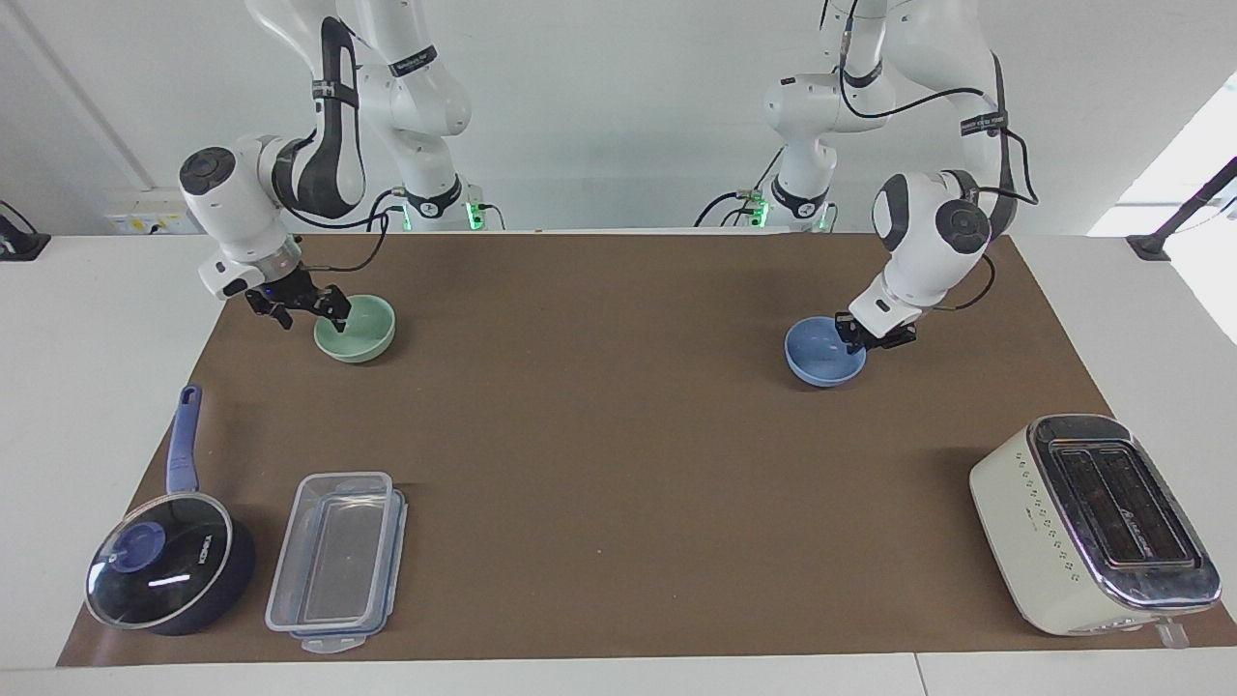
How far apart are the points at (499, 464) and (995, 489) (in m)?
0.739
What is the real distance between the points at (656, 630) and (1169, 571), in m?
0.617
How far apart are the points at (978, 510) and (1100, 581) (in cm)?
20.8
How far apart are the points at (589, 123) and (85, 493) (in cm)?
141.1
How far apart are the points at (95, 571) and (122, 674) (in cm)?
13.5
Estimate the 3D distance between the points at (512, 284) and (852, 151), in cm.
126.3
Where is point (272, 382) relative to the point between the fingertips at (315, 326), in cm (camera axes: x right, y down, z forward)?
-7.5, 9.6, 0.1
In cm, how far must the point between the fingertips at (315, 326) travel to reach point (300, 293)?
12.9
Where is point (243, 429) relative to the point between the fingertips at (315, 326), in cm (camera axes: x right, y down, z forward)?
-9.1, 17.0, -5.2
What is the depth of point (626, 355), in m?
1.072
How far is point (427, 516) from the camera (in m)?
0.891
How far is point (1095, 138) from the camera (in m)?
1.850
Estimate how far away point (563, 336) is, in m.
1.091
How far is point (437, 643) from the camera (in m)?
0.791
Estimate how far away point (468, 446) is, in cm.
96.1
